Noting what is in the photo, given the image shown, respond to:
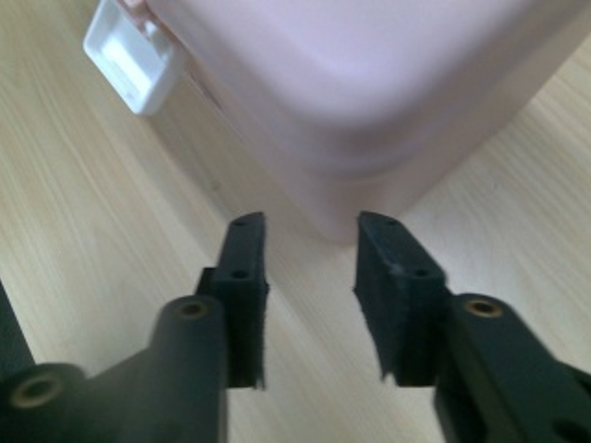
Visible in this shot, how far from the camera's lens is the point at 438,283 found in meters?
0.077

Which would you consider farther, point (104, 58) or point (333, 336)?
point (333, 336)

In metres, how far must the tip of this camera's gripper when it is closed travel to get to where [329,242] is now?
0.120

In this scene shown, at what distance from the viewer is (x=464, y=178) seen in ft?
0.764

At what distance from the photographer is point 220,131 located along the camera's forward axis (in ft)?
0.847

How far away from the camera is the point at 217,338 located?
0.064 metres

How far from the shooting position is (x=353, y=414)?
8.25 inches

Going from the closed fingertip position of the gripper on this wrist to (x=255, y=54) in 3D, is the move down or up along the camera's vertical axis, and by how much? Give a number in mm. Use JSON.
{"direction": "up", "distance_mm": 48}

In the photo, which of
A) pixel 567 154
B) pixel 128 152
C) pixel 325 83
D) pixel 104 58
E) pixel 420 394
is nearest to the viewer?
pixel 325 83

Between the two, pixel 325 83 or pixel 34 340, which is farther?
pixel 34 340

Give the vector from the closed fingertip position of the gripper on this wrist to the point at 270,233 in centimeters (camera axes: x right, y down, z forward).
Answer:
(-1.8, 0.1, 12.6)

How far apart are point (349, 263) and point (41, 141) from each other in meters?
0.231

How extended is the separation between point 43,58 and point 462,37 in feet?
1.035

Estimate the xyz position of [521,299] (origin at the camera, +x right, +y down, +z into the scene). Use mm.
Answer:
(118, 41, 214)

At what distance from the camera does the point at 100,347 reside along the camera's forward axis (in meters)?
0.234

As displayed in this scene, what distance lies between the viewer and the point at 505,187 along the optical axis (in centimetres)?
22.9

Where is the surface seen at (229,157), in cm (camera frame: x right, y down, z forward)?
(-4.2, -4.0, 25.3)

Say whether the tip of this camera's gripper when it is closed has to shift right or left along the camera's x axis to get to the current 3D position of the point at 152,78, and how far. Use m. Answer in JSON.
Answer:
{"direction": "left", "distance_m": 0.058}

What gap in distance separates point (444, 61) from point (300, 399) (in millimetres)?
182

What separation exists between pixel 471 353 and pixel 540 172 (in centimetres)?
20.5

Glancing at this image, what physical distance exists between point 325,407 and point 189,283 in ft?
0.338

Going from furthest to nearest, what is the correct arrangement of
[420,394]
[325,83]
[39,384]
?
[420,394], [325,83], [39,384]

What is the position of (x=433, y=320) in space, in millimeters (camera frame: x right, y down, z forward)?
(26, 19, 78)

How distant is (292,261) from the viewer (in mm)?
233

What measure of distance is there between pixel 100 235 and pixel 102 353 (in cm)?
7.3

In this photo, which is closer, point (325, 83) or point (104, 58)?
point (325, 83)

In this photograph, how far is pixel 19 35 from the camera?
0.992ft
